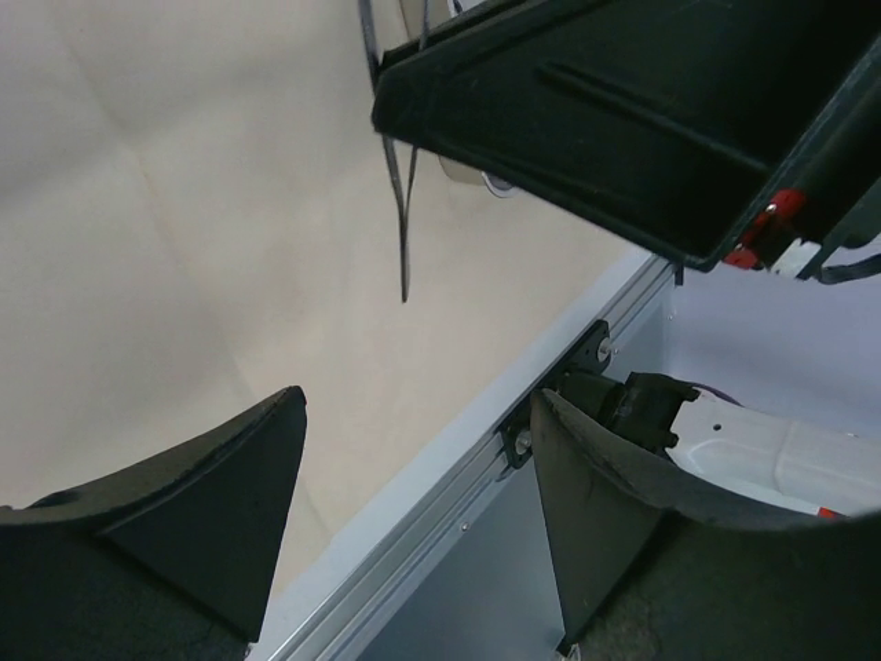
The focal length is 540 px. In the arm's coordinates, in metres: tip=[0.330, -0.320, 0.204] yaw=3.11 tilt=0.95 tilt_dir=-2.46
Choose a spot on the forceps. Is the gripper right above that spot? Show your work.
Forceps: at (404, 207)
Spot straight below the gripper: (168, 290)
Offset right in the picture ~ 0.156 m
Offset up in the picture ~ 0.030 m
Picture right, in the arm's axes = (cos(yaw), sin(yaw)) = (cos(3.11), sin(3.11)) = (-1.000, 0.032)
Picture up, in the arm's axes = (-sin(yaw), cos(yaw)) = (-0.032, -1.000)
Move = offset right * picture right + offset up * picture up = 0.156 * (-1.000, 0.032) + 0.030 * (-0.032, -1.000) = (-0.157, -0.025) m
New position = tip + move = (0.330, -0.320) + (-0.157, -0.025) = (0.173, -0.345) m
Distance to move = sqrt((-0.157)**2 + (-0.025)**2) = 0.159 m
Lined up (within 0.02 m)? 0.159 >= 0.02, so no
